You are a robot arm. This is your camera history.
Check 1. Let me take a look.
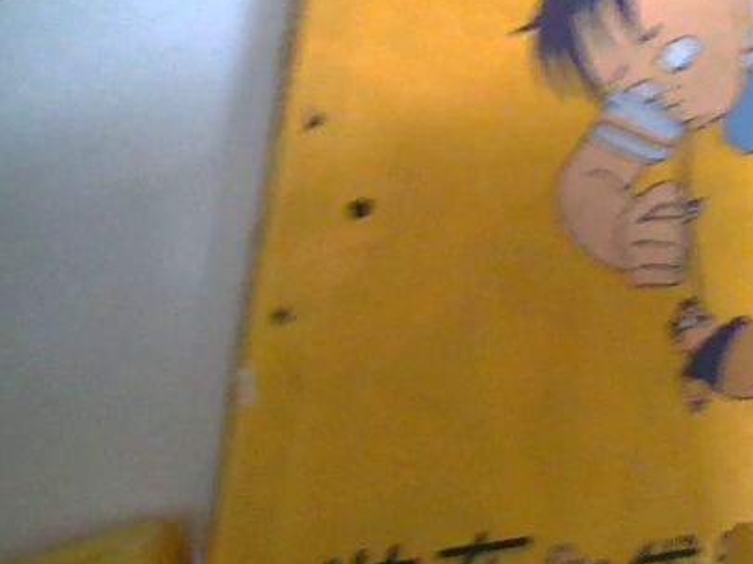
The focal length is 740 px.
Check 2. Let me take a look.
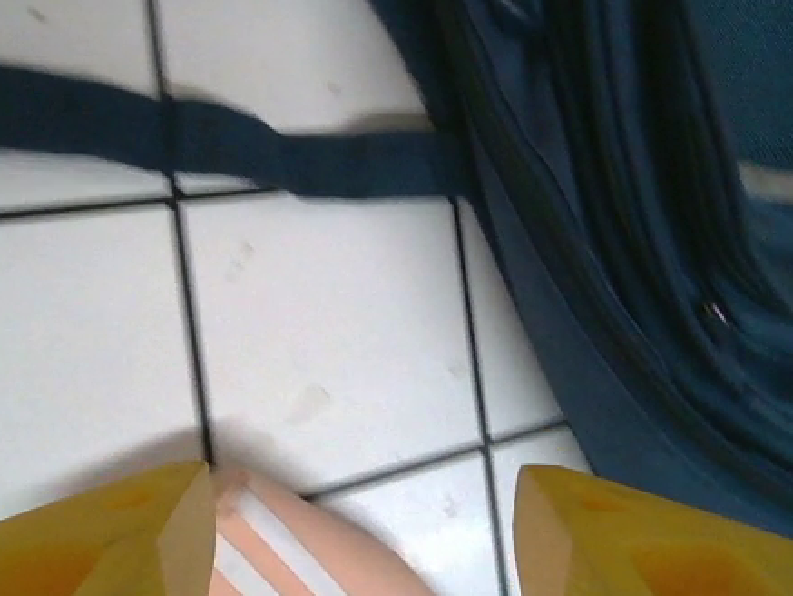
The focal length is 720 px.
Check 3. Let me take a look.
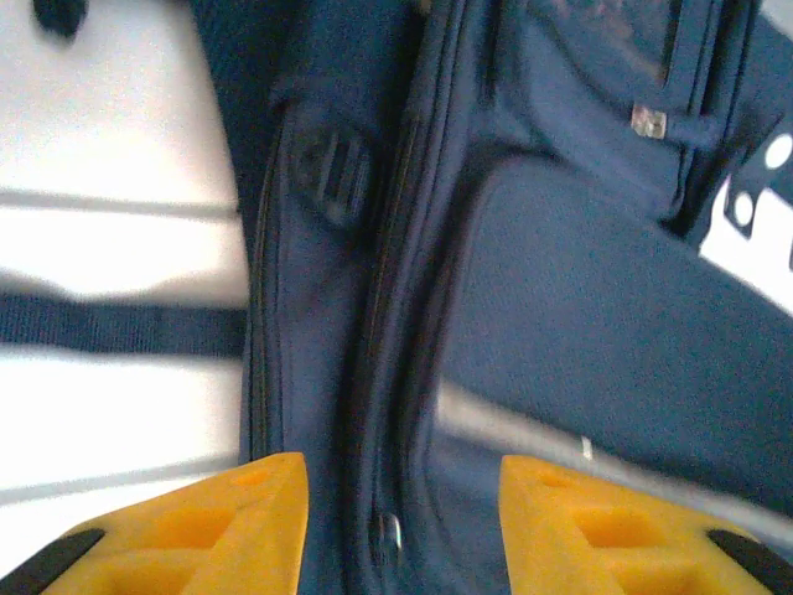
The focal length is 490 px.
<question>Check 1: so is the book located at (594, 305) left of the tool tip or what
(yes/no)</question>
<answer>No.</answer>
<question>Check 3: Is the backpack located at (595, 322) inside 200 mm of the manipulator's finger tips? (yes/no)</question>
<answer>Yes.</answer>
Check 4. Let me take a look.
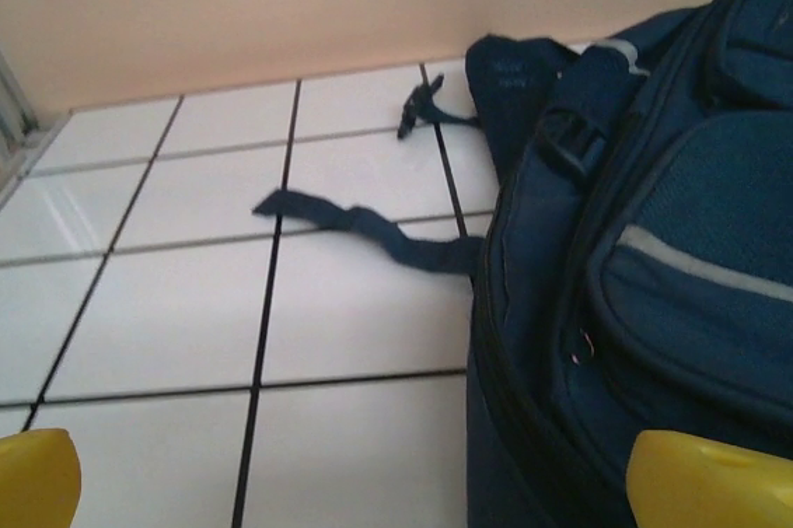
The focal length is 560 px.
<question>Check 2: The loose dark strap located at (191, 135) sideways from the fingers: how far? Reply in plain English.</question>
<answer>Best guess: 50 mm to the left.</answer>
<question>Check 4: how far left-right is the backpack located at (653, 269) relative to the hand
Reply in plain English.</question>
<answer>Best guess: 94 mm to the right.</answer>
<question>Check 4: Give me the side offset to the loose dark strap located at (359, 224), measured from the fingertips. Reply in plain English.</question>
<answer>7 mm to the right, roughly.</answer>
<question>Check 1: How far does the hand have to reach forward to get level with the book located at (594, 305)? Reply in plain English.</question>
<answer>About 17 mm along the axis.</answer>
